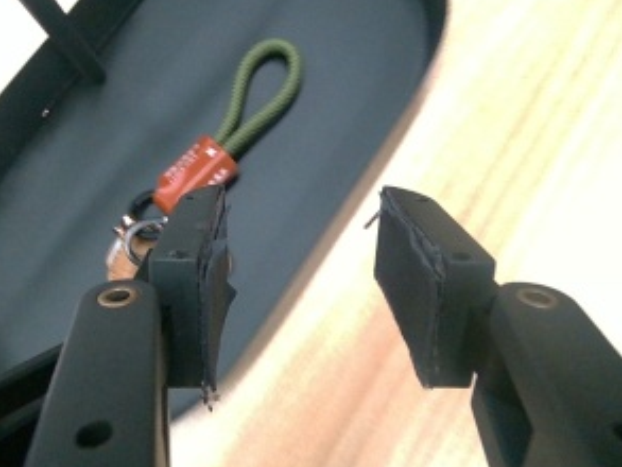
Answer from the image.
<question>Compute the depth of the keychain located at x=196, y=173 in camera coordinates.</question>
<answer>Roughly 219 mm.</answer>
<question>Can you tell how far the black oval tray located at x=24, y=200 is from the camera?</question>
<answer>About 217 mm from the camera.</answer>
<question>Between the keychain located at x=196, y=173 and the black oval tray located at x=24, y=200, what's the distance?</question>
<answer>Around 87 mm, point to point.</answer>
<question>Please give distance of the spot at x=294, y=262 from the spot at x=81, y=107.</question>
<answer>roughly 134 mm</answer>
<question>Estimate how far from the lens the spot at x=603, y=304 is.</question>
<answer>Its depth is about 221 mm.</answer>
